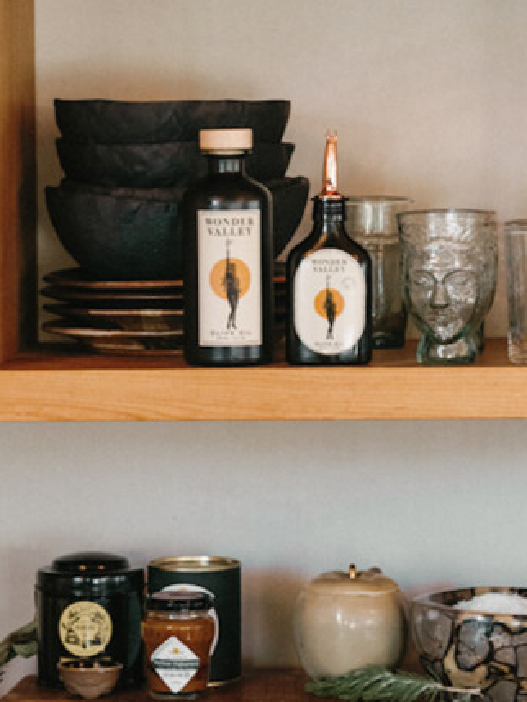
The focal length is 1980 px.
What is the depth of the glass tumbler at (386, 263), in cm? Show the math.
Endpoints: (380, 195), (379, 350)
Real size ~ 14.0 cm
Size in the image = sqrt((380 - 379)**2 + (350 - 195)**2) = 155 px
Depth = focal length * real size / size in the image = 1980 * 14.0 / 155 = 178.8 cm
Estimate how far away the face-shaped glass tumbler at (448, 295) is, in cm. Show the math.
Endpoints: (447, 208), (452, 363)
Real size ~ 13.3 cm
Size in the image = sqrt((452 - 447)**2 + (363 - 208)**2) = 155 px
Depth = focal length * real size / size in the image = 1980 * 13.3 / 155 = 169.9 cm
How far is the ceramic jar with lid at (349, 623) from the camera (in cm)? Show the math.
Endpoints: (350, 566), (350, 671)
Real size ~ 9.4 cm
Size in the image = 671 - 566 = 105 px
Depth = focal length * real size / size in the image = 1980 * 9.4 / 105 = 177.3 cm
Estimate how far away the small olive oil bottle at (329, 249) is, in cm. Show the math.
Endpoints: (329, 133), (328, 365)
Real size ~ 19.4 cm
Size in the image = sqrt((329 - 328)**2 + (365 - 133)**2) = 232 px
Depth = focal length * real size / size in the image = 1980 * 19.4 / 232 = 165.6 cm
